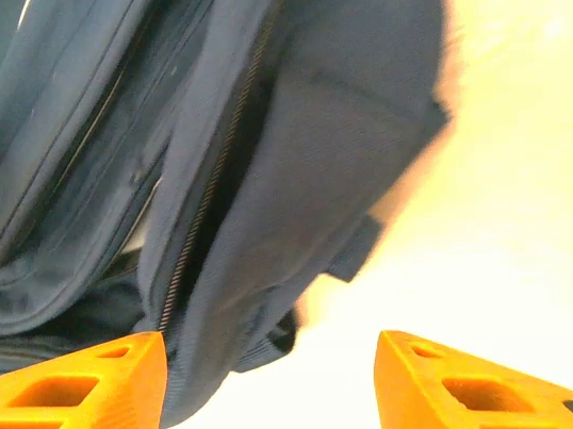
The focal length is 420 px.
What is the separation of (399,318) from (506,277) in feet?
0.131

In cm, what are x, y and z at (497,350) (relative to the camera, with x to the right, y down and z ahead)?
(7.2, 4.6, 14.7)

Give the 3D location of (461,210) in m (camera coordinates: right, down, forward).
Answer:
(0.063, -0.002, 0.153)

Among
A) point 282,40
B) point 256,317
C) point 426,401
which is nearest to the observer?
point 426,401

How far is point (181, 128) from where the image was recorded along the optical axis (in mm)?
114

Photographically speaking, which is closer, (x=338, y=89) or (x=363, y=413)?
(x=338, y=89)

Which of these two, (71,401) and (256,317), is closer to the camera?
(71,401)

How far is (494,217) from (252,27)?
10.4 centimetres

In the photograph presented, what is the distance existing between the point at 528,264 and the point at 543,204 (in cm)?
2.0

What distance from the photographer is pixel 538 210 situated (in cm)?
14.3

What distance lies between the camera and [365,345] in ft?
0.549

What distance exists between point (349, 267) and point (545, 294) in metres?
0.064

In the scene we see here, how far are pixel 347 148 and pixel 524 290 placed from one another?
0.255 ft

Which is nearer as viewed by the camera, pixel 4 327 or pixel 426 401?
pixel 426 401

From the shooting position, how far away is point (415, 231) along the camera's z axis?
0.160 m

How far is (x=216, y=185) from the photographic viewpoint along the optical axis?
117 mm

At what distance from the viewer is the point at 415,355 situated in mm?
81

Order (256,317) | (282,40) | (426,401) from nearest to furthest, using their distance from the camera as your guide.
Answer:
(426,401) → (282,40) → (256,317)

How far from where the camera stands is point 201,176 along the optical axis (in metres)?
0.113

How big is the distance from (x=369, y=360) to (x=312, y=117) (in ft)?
0.327

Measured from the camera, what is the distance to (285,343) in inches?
6.77

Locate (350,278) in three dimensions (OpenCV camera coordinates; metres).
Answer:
(0.024, 0.024, 0.161)

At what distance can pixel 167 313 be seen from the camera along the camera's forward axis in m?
0.123
